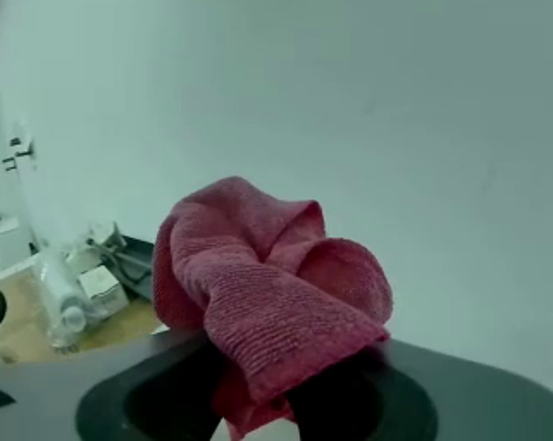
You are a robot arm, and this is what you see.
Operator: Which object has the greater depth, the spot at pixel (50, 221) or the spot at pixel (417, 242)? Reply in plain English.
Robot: Comparing how far the spot at pixel (50, 221) and the spot at pixel (417, 242) are from the camera, the farther is the spot at pixel (50, 221).
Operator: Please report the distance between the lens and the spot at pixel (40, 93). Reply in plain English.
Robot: The depth of the spot at pixel (40, 93) is 66.8 centimeters.
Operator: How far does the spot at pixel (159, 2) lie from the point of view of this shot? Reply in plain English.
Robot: The spot at pixel (159, 2) has a depth from the camera of 28.0 centimeters.
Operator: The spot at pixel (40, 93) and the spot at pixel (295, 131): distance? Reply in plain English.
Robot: The distance separating the spot at pixel (40, 93) and the spot at pixel (295, 131) is roughly 102.2 centimeters.
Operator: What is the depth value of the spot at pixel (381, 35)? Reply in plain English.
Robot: From the viewpoint of this photo, the spot at pixel (381, 35) is 18.4 centimeters away.
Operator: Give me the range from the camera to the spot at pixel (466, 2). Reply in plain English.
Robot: From the viewpoint of this photo, the spot at pixel (466, 2) is 13.9 centimeters away.
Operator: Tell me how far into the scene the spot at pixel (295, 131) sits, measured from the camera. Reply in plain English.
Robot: The distance between the camera and the spot at pixel (295, 131) comes out to 26.4 centimeters.
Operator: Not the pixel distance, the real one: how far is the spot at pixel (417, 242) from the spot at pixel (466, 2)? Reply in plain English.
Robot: Between the spot at pixel (417, 242) and the spot at pixel (466, 2), the distance is 21.5 centimeters.
